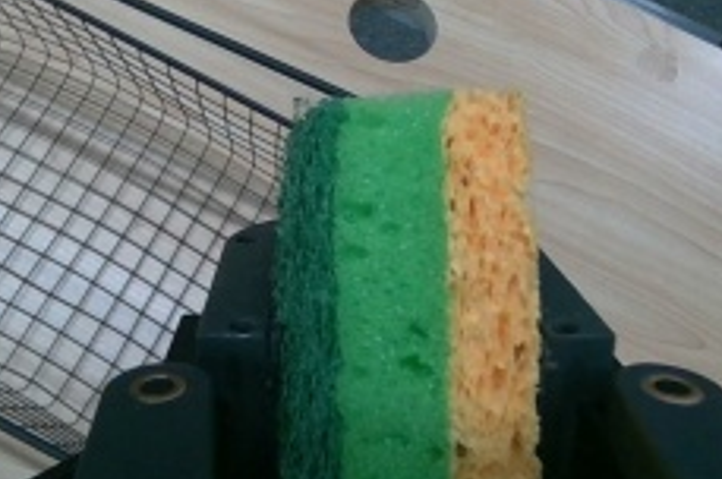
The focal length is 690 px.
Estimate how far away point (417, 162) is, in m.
0.07
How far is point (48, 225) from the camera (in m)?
0.32
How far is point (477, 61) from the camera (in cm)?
37.6
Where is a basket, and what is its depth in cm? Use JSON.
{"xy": [11, 282], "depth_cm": 30.6}
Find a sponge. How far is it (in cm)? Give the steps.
Location: (408, 307)
Edges: (282, 349), (537, 349)
Apparent size = 537 - 282 = 255 px
True size ≈ 2.7 cm
Depth = focal length × true size / apparent size = 690 × 2.7 / 255 = 7.3 cm
